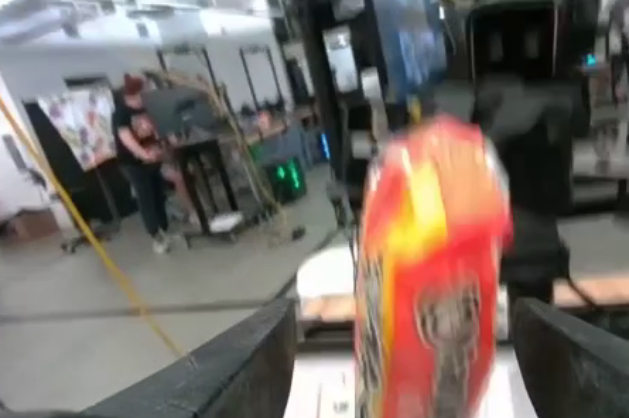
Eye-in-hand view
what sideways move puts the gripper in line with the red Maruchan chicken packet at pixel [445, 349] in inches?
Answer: It comes to 0.2 inches to the right.
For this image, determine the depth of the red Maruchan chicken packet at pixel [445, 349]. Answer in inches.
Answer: The camera is 3.7 inches from the red Maruchan chicken packet at pixel [445, 349].
